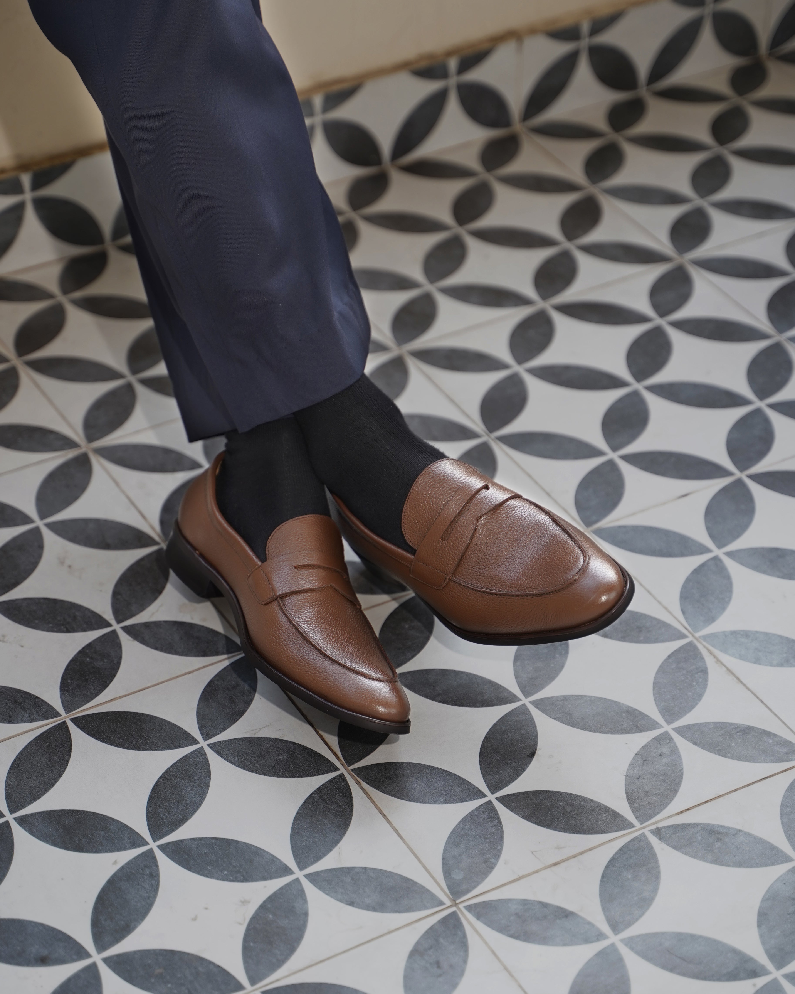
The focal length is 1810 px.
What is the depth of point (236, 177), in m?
1.320
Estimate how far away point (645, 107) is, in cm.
212.1
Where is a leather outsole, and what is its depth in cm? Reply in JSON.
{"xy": [220, 587], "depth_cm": 143.5}
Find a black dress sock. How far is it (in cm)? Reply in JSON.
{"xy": [366, 455], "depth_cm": 142.5}
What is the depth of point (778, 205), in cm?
194.3
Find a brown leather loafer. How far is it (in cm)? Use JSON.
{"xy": [496, 561], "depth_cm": 137.1}
